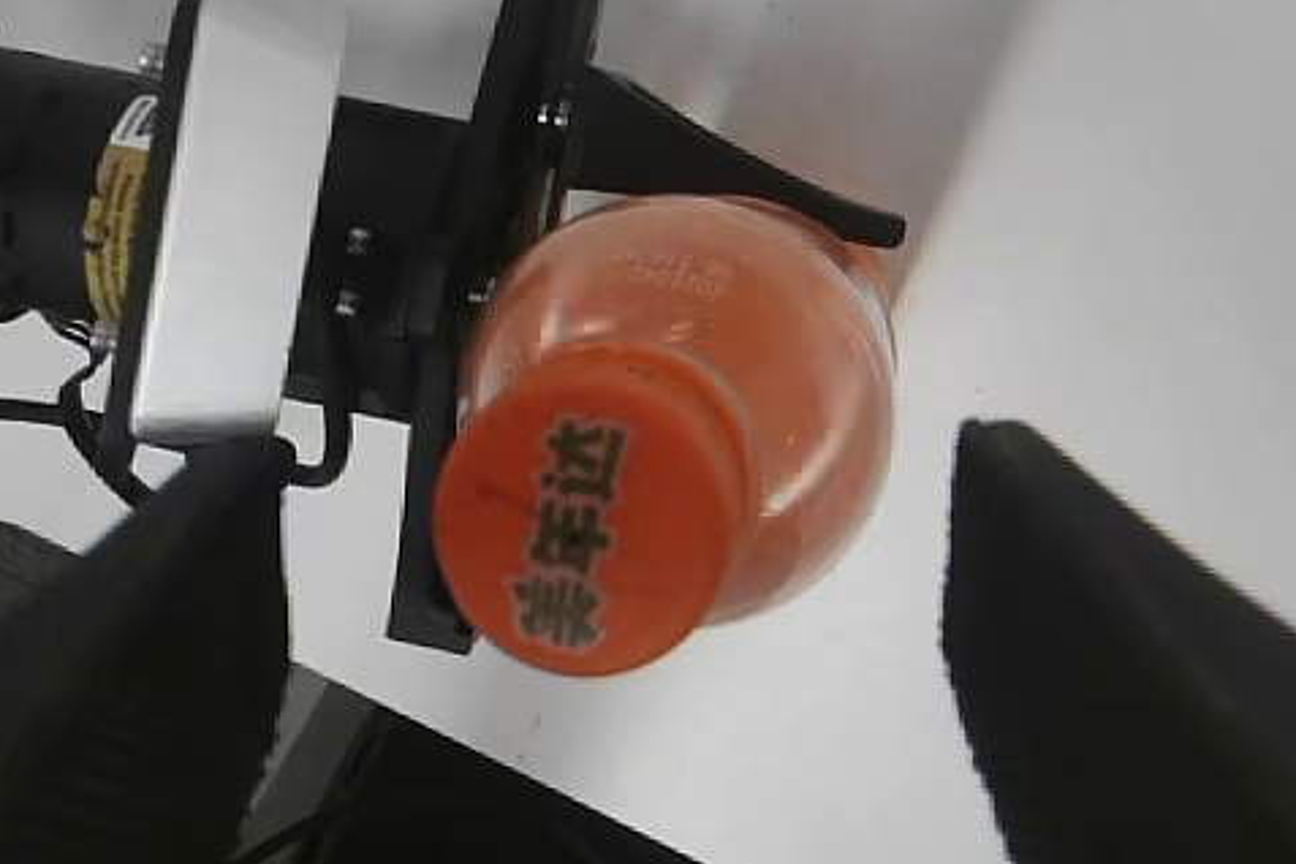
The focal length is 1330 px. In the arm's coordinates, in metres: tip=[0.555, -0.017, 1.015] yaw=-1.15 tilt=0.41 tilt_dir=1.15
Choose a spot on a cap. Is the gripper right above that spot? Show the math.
Cap: at (593, 495)
Spot straight below the gripper: (632, 513)
Gap right in the image ≈ -0.004 m
Gap up in the image ≈ 0.001 m
Image right, in the arm's axes = (cos(yaw), sin(yaw)) = (cos(-1.15), sin(-1.15)) = (0.408, -0.913)
Image up, in the arm's axes = (-sin(yaw), cos(yaw)) = (0.913, 0.408)
Move = gap right × image right + gap up × image up = -0.004 × (0.408, -0.913) + 0.001 × (0.913, 0.408) = (-0.001, 0.004) m
Goal = tip + move = (0.555, -0.017) + (-0.001, 0.004) = (0.554, -0.013) m
Distance to move = √((-0.001)² + 0.004²) = 0.004 m
Lined up (within 0.02 m)? 0.004 < 0.02, so yes
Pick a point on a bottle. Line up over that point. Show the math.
Bottle: at (667, 460)
Spot straight below the gripper: (632, 513)
Gap right in the image ≈ 0.003 m
Gap up in the image ≈ 0.004 m
Image right, in the arm's axes = (cos(yaw), sin(yaw)) = (cos(-1.15), sin(-1.15)) = (0.408, -0.913)
Image up, in the arm's axes = (-sin(yaw), cos(yaw)) = (0.913, 0.408)
Move = gap right × image right + gap up × image up = 0.003 × (0.408, -0.913) + 0.004 × (0.913, 0.408) = (0.005, -0.001) m
Goal = tip + move = (0.555, -0.017) + (0.005, -0.001) = (0.560, -0.018) m
Distance to move = √(0.005² + (-0.001)²) = 0.005 m
Lined up before moving (within 0.02 m)? 0.005 < 0.02, so yes
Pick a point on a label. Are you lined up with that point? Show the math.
Label: at (112, 218)
Spot straight below the gripper: (632, 513)
Gap right in the image ≈ -0.138 m
Gap up in the image ≈ 0.012 m
Image right, in the arm's axes = (cos(yaw), sin(yaw)) = (cos(-1.15), sin(-1.15)) = (0.408, -0.913)
Image up, in the arm's axes = (-sin(yaw), cos(yaw)) = (0.913, 0.408)
Move = gap right × image right + gap up × image up = -0.138 × (0.408, -0.913) + 0.012 × (0.913, 0.408) = (-0.045, 0.131) m
Goal = tip + move = (0.555, -0.017) + (-0.045, 0.131) = (0.510, 0.114) m
Distance to move = √((-0.045)² + 0.131²) = 0.139 m
Lined up (within 0.02 m)? 0.139 ≥ 0.02, so no
